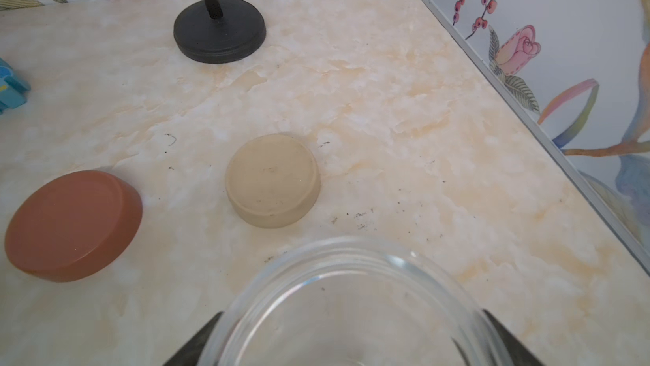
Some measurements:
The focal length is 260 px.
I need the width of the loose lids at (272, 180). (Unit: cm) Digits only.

8.0

